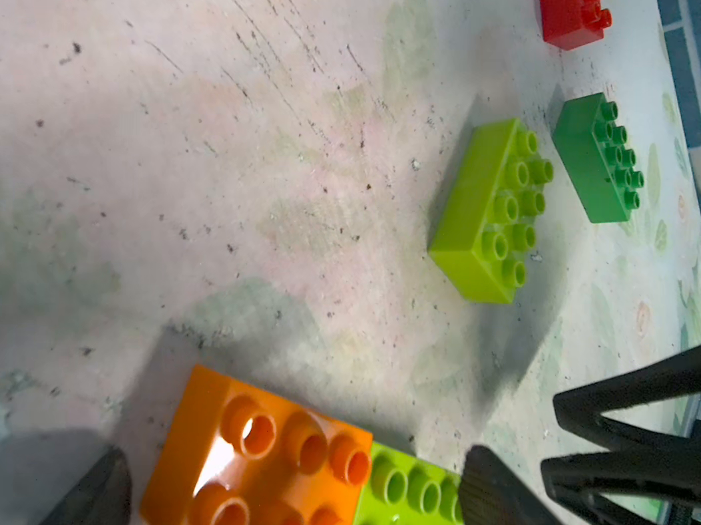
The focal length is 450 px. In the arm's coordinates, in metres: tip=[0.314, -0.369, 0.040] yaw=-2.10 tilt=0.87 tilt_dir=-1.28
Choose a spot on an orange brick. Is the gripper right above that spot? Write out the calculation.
Orange brick: at (259, 476)
Where the gripper would land: (284, 447)
Gap right in the picture ~ -0.006 m
Gap up in the picture ~ -0.004 m
Picture right, in the arm's axes = (cos(yaw), sin(yaw)) = (cos(-2.10), sin(-2.10)) = (-0.505, -0.863)
Picture up, in the arm's axes = (-sin(yaw), cos(yaw)) = (0.863, -0.505)
Move = gap right * picture right + gap up * picture up = -0.006 * (-0.505, -0.863) + (-0.004) * (0.863, -0.505) = (0.000, 0.007) m
New position = tip + move = (0.314, -0.369) + (0.000, 0.007) = (0.314, -0.362) m
Distance to move = sqrt(0.000**2 + 0.007**2) = 0.007 m
Lined up (within 0.02 m)? 0.007 < 0.02, so yes
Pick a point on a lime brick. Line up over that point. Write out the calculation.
Lime brick: at (486, 234)
Where the gripper would land: (284, 447)
Gap right in the picture ~ 0.088 m
Gap up in the picture ~ 0.046 m
Picture right, in the arm's axes = (cos(yaw), sin(yaw)) = (cos(-2.10), sin(-2.10)) = (-0.505, -0.863)
Picture up, in the arm's axes = (-sin(yaw), cos(yaw)) = (0.863, -0.505)
Move = gap right * picture right + gap up * picture up = 0.088 * (-0.505, -0.863) + 0.046 * (0.863, -0.505) = (-0.005, -0.099) m
New position = tip + move = (0.314, -0.369) + (-0.005, -0.099) = (0.309, -0.468) m
Distance to move = sqrt((-0.005)**2 + (-0.099)**2) = 0.099 m
Lined up before the move (within 0.02 m)? 0.099 >= 0.02, so no
